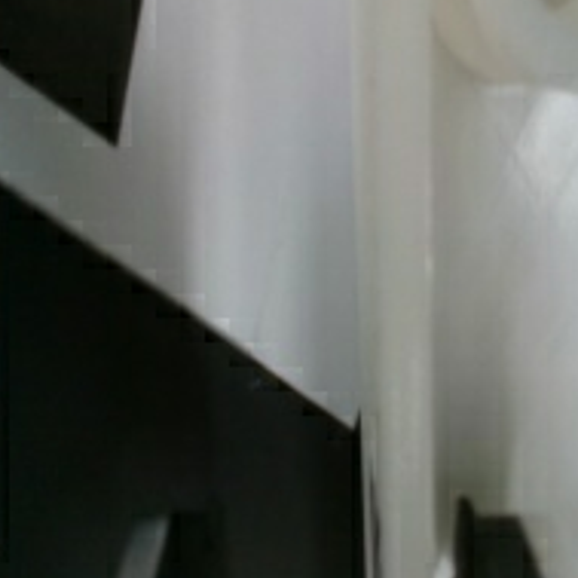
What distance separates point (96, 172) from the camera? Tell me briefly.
In camera coordinates, point (96, 172) has a depth of 3.5 in.
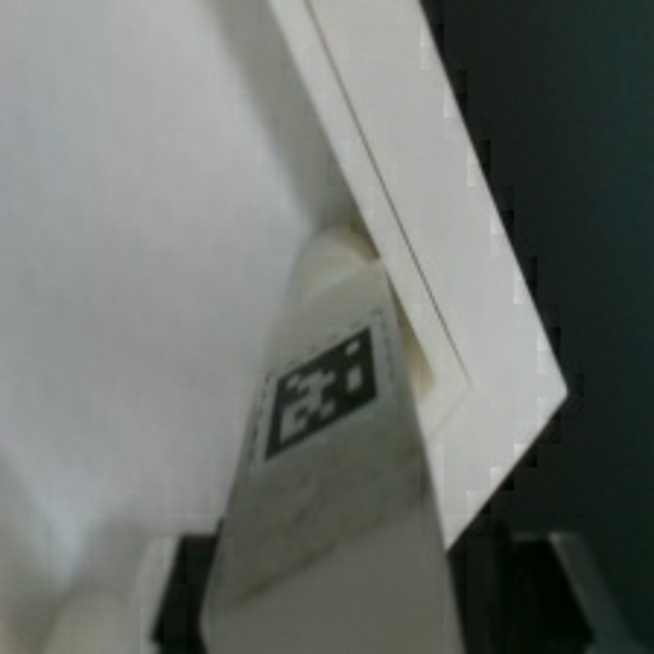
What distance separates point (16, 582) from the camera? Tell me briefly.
In camera coordinates, point (16, 582) has a depth of 6.5 in.
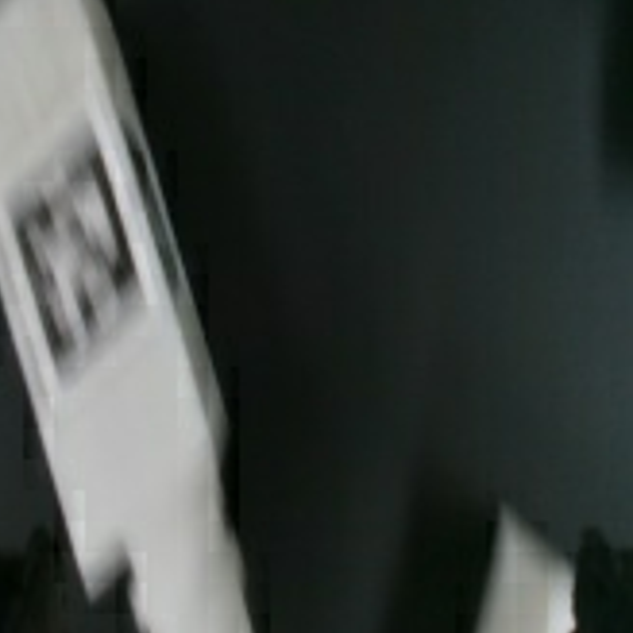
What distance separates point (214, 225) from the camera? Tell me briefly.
In camera coordinates, point (214, 225) has a depth of 6.0 in.
